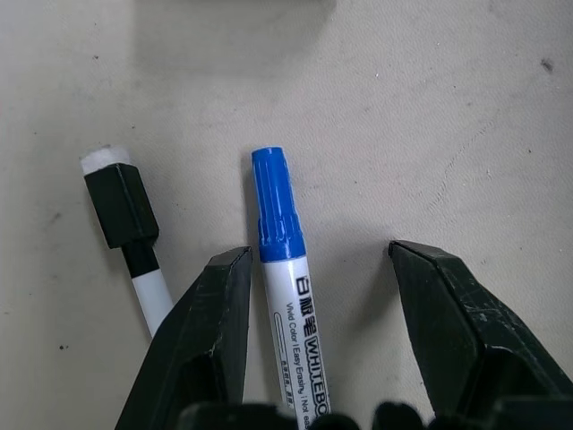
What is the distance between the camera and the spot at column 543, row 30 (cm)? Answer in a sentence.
It's about 10.8 cm away.
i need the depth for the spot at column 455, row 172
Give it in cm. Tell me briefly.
Looks like 11.1 cm.
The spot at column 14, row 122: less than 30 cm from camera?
yes
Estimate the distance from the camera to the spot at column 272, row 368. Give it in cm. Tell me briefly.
Around 11.5 cm.
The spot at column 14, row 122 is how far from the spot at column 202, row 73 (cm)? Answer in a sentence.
The distance is about 6.6 cm.
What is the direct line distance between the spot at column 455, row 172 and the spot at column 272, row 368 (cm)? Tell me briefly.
Around 8.6 cm, point to point.
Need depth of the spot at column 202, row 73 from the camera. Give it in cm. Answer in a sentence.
The depth is 11.2 cm.
